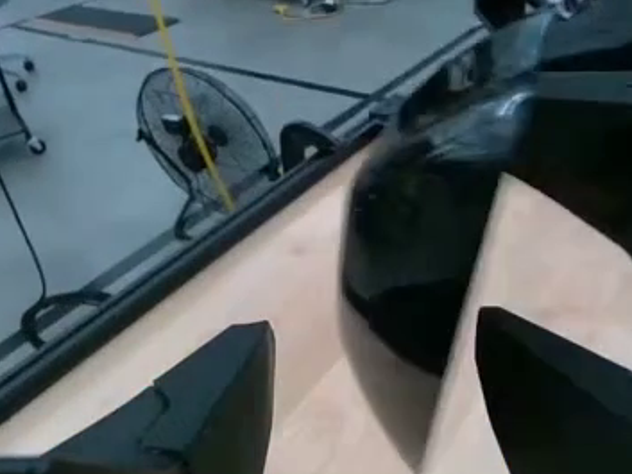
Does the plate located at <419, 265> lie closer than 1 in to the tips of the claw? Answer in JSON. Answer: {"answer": true}
